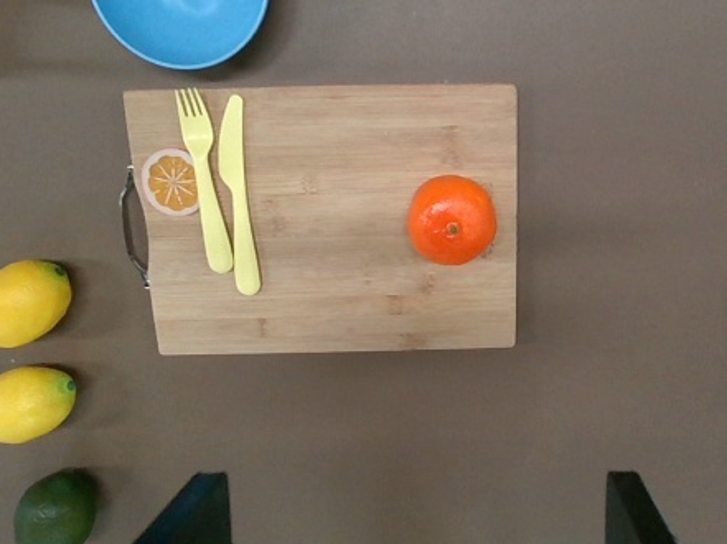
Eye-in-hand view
If the orange near (452, 211) and the dark green fruit near (56, 505) exchange spots in this image, where does the dark green fruit near (56, 505) sit relative to the orange near (452, 211), left or right?
Right.
If a sideways scanning beam hits the dark green fruit near (56, 505) after the orange near (452, 211), is it travelling toward the left or right?
Left.
